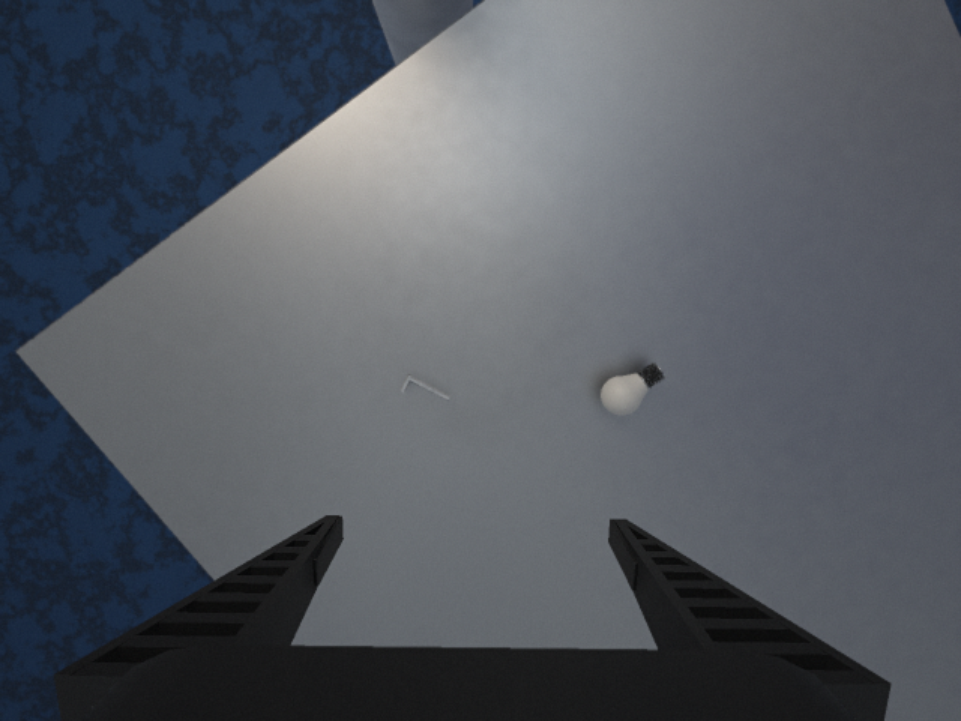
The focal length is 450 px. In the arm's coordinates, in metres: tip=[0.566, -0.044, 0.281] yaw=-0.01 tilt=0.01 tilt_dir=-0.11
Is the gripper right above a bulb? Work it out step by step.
Bulb: pixel (629, 389)
Where the gripper would land: (475, 379)
Gap right in the picture ≈ 0.121 m
Gap up in the picture ≈ -0.001 m
Picture right, in the arm's axes = (cos(yaw), sin(yaw)) = (cos(-0.01), sin(-0.01)) = (1.000, -0.010)
Picture up, in the arm's axes = (-sin(yaw), cos(yaw)) = (0.010, 1.000)
Move = gap right · picture right + gap up · picture up = 0.121 · (1.000, -0.010) + (-0.001) · (0.010, 1.000) = (0.121, -0.002) m
New position = tip + move = (0.566, -0.044) + (0.121, -0.002) = (0.687, -0.046) m
Length of the move = √(0.121² + (-0.002)²) = 0.121 m
Lined up (within 0.02 m)? 0.121 ≥ 0.02, so no
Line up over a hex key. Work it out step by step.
Hex key: pixel (422, 385)
Where the gripper would land: (475, 379)
Gap right in the picture ≈ -0.044 m
Gap up in the picture ≈ -0.004 m
Picture right, in the arm's axes = (cos(yaw), sin(yaw)) = (cos(-0.01), sin(-0.01)) = (1.000, -0.010)
Picture up, in the arm's axes = (-sin(yaw), cos(yaw)) = (0.010, 1.000)
Move = gap right · picture right + gap up · picture up = -0.044 · (1.000, -0.010) + (-0.004) · (0.010, 1.000) = (-0.044, -0.004) m
New position = tip + move = (0.566, -0.044) + (-0.044, -0.004) = (0.522, -0.048) m
Length of the move = √((-0.044)² + (-0.004)²) = 0.044 m
Lined up already (within 0.02 m)? 0.044 ≥ 0.02, so no
